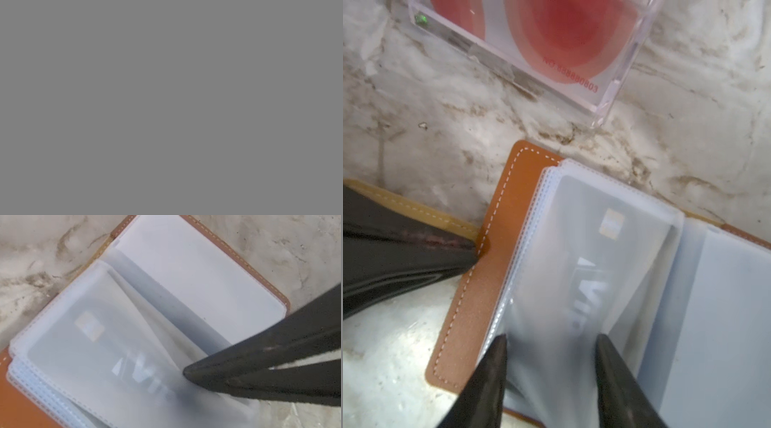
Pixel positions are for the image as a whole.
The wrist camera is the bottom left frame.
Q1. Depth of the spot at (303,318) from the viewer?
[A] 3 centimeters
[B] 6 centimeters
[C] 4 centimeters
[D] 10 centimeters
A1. [D] 10 centimeters

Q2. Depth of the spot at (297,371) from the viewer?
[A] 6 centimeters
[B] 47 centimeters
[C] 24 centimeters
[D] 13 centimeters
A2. [D] 13 centimeters

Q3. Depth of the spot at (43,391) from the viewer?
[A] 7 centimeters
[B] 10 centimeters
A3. [B] 10 centimeters

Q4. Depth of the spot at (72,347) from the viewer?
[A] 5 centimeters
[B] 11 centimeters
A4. [B] 11 centimeters

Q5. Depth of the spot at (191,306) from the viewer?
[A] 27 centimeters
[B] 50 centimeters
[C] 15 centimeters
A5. [C] 15 centimeters

